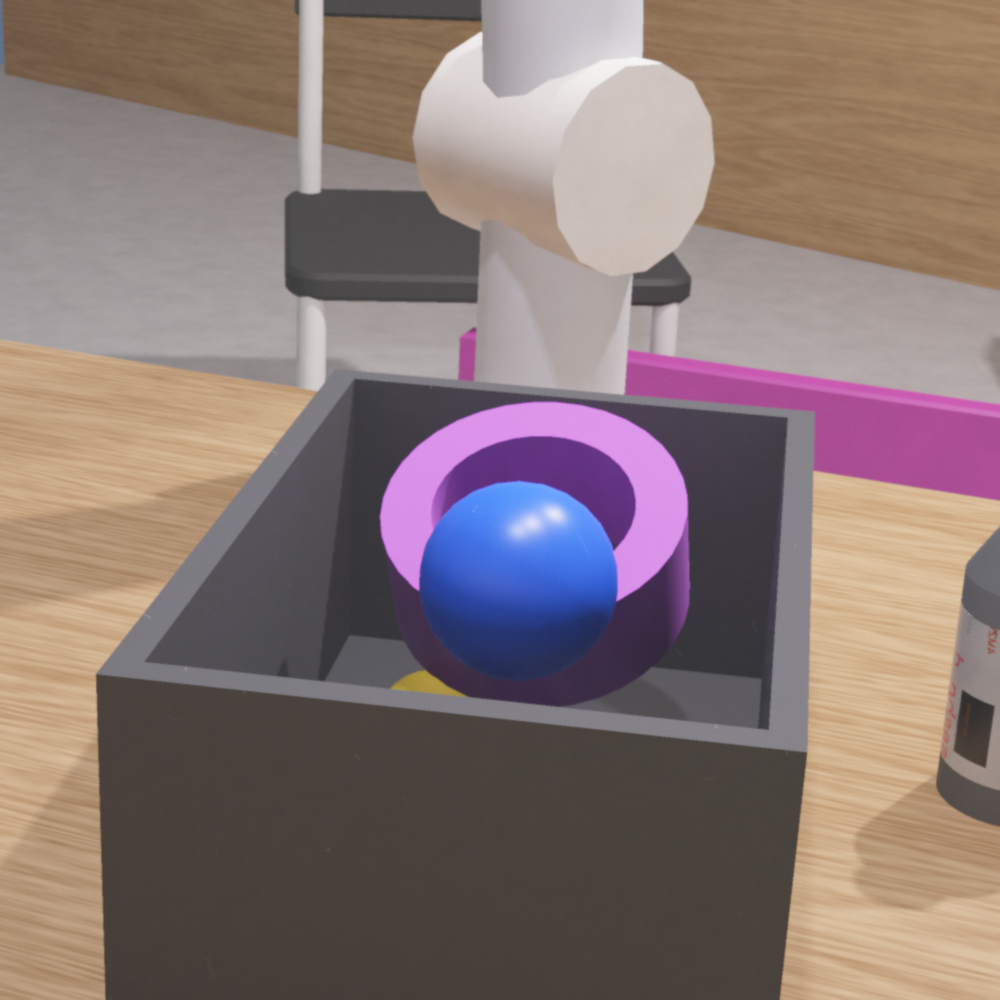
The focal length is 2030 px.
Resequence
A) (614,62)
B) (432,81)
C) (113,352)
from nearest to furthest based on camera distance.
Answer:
(614,62), (432,81), (113,352)

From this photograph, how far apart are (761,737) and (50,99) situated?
5.239 meters

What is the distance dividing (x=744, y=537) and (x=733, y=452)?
3.7 centimetres

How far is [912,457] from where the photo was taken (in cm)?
204.1

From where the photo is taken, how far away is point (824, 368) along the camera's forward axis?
3473 millimetres

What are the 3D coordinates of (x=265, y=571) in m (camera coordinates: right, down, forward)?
(-0.083, 0.025, 0.717)

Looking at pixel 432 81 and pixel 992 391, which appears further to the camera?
pixel 992 391

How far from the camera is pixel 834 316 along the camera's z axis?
3789 millimetres

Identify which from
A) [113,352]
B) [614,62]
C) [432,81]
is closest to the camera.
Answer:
[614,62]

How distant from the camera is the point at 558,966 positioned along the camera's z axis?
58.4cm

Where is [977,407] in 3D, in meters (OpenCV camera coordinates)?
(0.474, -0.092, 2.011)

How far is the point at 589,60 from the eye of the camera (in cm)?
96.2

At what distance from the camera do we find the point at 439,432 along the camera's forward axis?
78.0cm

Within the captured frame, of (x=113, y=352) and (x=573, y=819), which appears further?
(x=113, y=352)

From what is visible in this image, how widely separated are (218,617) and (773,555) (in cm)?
27.3

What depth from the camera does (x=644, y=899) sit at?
57.2cm

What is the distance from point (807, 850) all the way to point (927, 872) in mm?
43

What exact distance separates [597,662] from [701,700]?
0.396 ft

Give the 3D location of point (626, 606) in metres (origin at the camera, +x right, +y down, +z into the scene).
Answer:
(0.045, 0.038, 0.717)

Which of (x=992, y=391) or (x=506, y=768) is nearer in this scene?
(x=506, y=768)

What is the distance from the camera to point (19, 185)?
450.8 centimetres

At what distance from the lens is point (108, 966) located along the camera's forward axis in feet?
1.993

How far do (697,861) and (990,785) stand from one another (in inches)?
8.94
